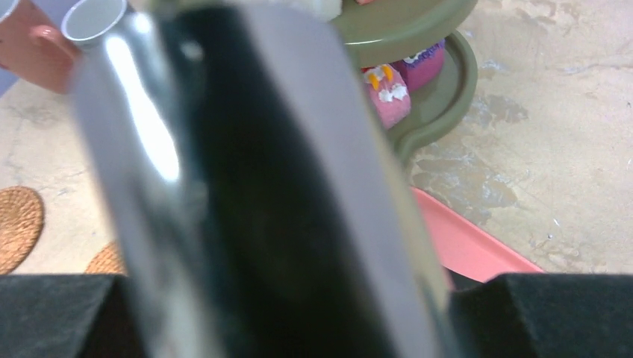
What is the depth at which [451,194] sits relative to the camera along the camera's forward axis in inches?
10.60

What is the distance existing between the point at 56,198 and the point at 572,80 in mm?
530

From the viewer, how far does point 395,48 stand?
0.17 metres

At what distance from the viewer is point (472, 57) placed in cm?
30.5

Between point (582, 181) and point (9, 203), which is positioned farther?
point (9, 203)

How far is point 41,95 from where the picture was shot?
0.42 metres

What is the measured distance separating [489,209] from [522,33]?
0.637ft

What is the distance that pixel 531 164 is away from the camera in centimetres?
26.7

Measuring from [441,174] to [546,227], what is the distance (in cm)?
8.7

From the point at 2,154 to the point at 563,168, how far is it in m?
0.60

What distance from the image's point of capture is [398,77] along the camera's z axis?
0.27 m

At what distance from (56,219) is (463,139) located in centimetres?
41.4

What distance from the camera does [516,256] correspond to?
0.23 metres

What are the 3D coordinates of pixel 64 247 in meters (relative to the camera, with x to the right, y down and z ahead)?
(-0.257, 0.063, 0.319)

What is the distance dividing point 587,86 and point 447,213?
0.588 ft

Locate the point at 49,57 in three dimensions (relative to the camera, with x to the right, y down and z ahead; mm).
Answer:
(-311, -145, 365)

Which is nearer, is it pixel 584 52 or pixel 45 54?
pixel 584 52

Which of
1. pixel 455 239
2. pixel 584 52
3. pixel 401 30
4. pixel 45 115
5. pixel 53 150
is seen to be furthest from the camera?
pixel 45 115

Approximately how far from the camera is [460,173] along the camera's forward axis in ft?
0.90

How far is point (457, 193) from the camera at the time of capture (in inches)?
10.58

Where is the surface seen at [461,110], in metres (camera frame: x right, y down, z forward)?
(0.125, -0.066, 0.290)

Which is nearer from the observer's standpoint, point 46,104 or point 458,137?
point 458,137

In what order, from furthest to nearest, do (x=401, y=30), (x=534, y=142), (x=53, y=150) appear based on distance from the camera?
(x=53, y=150) > (x=534, y=142) > (x=401, y=30)
